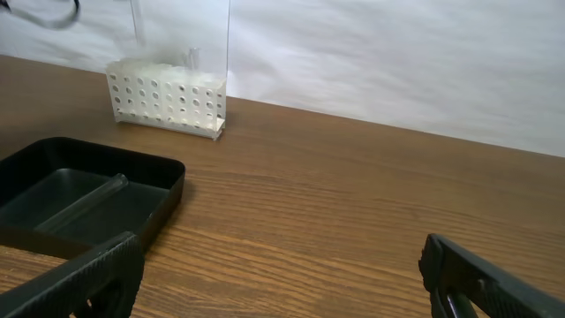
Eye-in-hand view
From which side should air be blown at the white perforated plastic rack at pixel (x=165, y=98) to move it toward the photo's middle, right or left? left
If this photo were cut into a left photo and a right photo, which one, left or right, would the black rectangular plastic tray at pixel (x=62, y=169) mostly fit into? left
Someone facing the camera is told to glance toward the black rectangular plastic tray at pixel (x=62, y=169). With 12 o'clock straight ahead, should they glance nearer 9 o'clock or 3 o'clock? 3 o'clock
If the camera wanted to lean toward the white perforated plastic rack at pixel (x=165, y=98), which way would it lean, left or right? left
